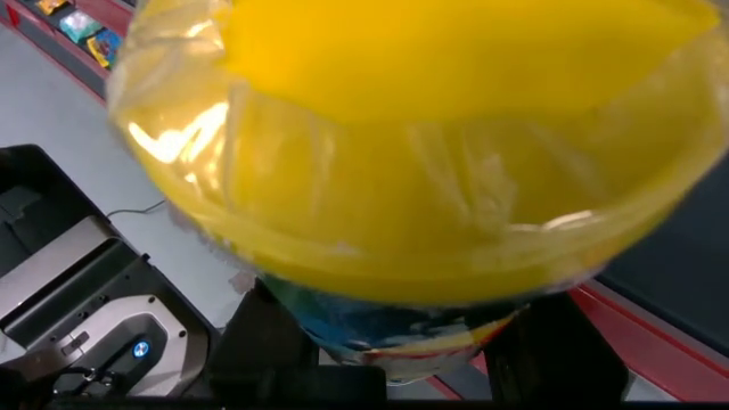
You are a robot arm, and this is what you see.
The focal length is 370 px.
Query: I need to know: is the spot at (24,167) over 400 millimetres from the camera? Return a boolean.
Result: True
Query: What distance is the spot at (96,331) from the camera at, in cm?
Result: 40.7 centimetres.
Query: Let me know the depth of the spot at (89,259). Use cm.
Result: 44.1 centimetres.
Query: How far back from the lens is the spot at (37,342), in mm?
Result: 399 millimetres.
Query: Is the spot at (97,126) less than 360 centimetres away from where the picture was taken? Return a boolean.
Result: True
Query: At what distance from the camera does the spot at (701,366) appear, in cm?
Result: 20.4 centimetres.
